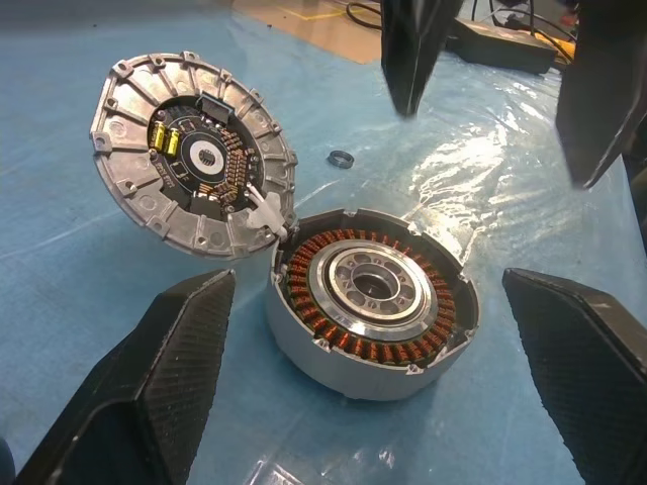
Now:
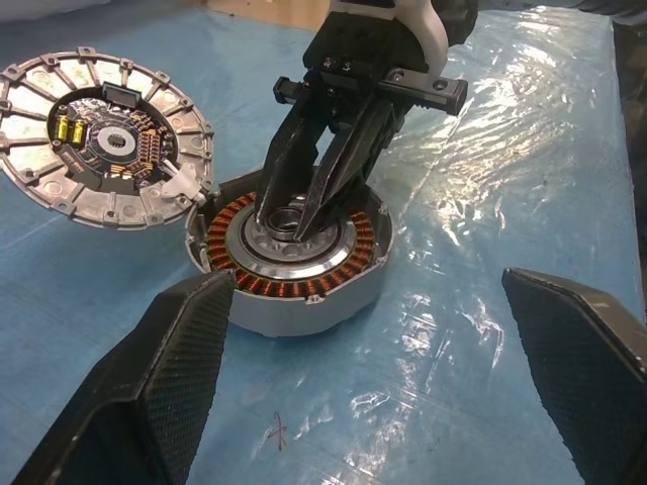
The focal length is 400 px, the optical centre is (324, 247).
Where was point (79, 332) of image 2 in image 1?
hidden
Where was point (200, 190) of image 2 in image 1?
[283, 224]
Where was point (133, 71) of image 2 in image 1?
[231, 85]
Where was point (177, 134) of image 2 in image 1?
[264, 160]
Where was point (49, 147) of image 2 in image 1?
[147, 156]
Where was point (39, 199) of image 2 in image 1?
[134, 215]
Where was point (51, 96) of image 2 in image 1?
[154, 100]
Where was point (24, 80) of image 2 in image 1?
[131, 78]
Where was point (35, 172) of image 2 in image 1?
[134, 183]
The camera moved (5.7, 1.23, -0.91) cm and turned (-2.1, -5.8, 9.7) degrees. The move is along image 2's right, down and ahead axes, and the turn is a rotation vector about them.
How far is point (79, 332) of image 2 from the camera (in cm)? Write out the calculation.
Match in image 1: hidden, so can't triangulate
Estimated depth ≈ 17.7 cm
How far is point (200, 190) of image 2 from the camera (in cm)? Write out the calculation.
Match in image 1: (283, 224)
Lens distortion: small
With the camera's turn undone = (283, 224) rotated by (2.1, 5.8, -9.7) degrees = (319, 213)
Parallax in x = 319 - 200 = 119 px
Pixels from centre = 319 - 324 = -5 px
Depth = (focal length × move right - pixels from centre × move ahead) / parallax = (400 × 5.7 - (-5) × (-0.91)) / 119 = (2280 - 4.55) / 119 = 2275.45 / 119 = 19.1 cm
